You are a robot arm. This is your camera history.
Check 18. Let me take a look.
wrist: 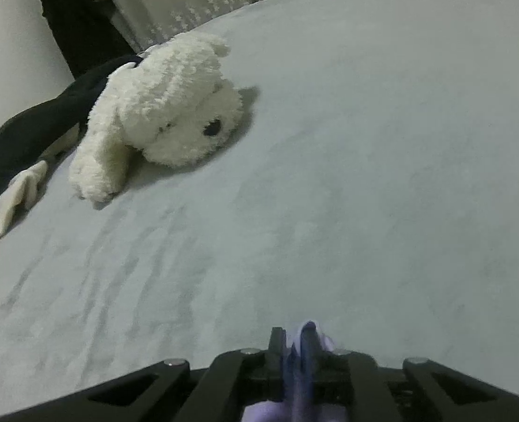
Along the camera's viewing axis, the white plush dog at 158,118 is 0.324 meters out.
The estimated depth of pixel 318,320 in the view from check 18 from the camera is 0.171 meters.
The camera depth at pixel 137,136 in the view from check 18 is 0.342 meters.
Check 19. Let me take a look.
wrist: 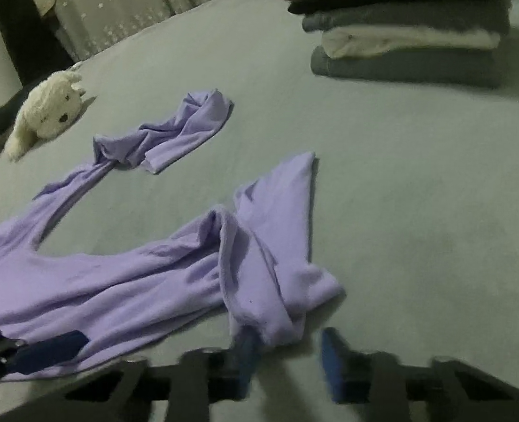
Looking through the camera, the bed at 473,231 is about 0.167 meters away.
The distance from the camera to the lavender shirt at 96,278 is 0.237 meters.
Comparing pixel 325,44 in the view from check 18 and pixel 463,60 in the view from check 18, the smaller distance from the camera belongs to pixel 463,60 in the view from check 18.
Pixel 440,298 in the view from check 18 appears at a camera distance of 0.149 meters.
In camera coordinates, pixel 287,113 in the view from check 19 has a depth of 0.328 meters.
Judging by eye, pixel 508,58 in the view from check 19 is 0.285 meters from the camera.
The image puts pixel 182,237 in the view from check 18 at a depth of 0.271 meters.
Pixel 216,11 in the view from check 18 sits 1.957 meters from the camera.
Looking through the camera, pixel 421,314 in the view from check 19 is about 0.146 meters away.
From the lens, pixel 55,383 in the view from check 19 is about 0.190 meters away.
